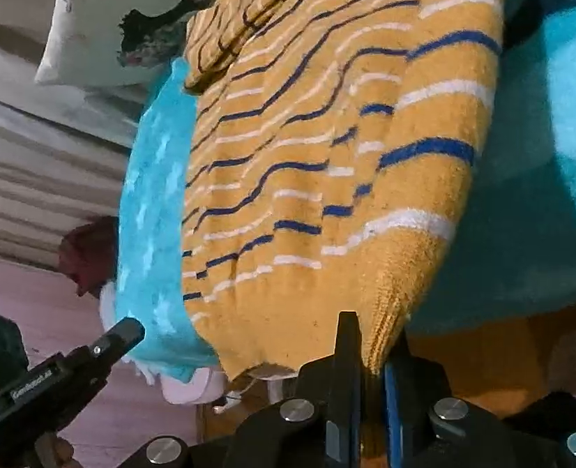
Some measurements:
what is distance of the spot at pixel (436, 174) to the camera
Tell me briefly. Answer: 11.5 cm or so.
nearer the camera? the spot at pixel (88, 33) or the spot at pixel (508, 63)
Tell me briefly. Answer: The nearer one is the spot at pixel (508, 63).
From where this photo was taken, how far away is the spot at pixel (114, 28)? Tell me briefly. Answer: Close to 59.3 cm.
